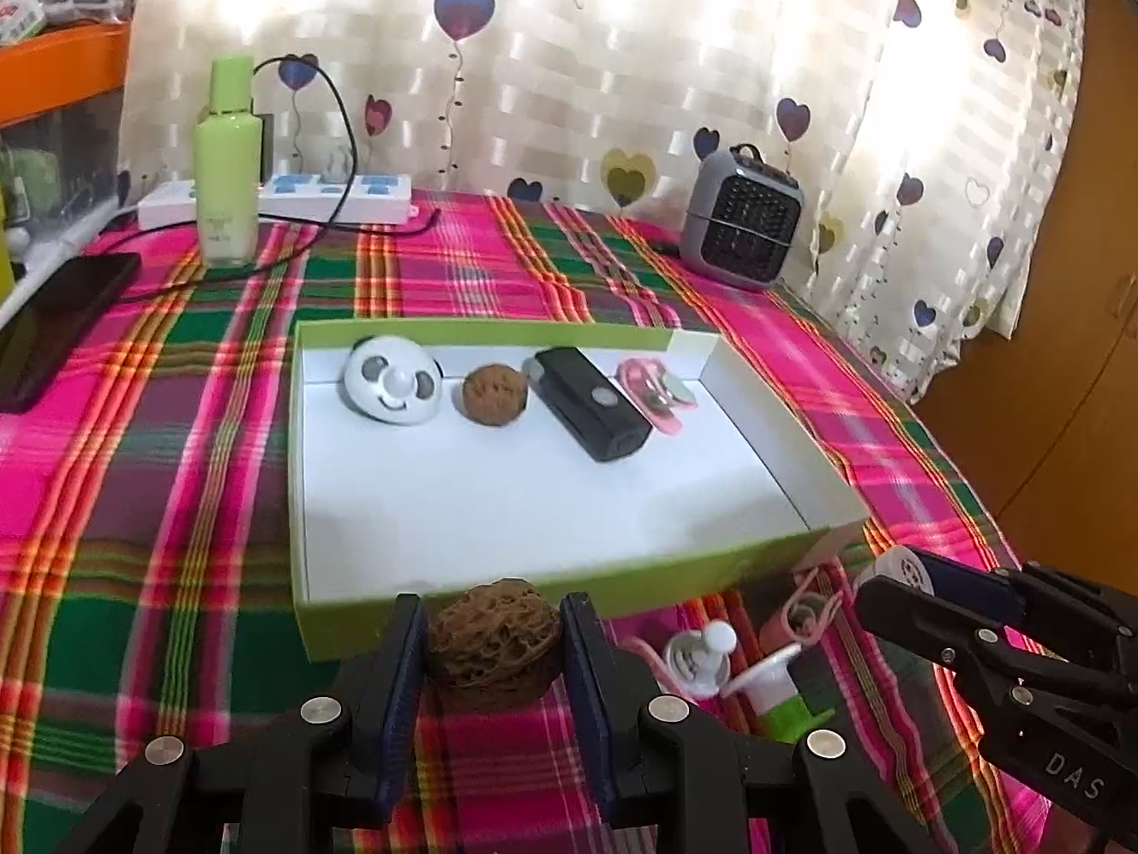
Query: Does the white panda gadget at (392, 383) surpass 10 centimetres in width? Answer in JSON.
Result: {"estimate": false}
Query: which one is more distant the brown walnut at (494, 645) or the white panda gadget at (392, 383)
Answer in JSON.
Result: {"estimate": "white panda gadget"}
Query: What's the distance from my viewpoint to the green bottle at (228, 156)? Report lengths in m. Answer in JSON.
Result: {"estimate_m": 0.267}
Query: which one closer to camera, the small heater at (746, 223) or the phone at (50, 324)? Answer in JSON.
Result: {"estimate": "phone"}
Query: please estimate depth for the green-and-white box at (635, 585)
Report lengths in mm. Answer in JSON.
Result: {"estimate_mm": 166}
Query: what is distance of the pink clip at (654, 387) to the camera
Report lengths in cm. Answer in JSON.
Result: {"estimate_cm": 26.7}
